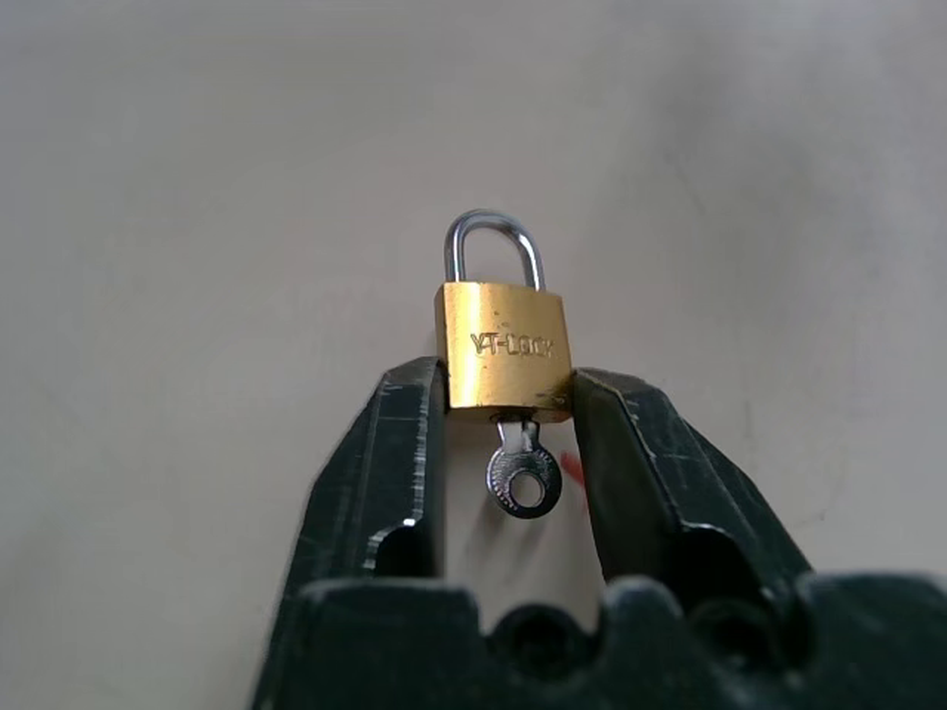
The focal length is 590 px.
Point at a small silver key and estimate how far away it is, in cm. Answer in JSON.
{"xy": [521, 454], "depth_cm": 10.3}
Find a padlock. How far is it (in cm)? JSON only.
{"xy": [500, 332], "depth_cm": 10.7}
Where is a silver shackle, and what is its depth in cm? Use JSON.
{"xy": [500, 222], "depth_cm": 12.7}
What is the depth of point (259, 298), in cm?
11.7
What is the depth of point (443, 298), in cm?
10.9
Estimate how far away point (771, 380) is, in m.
0.14
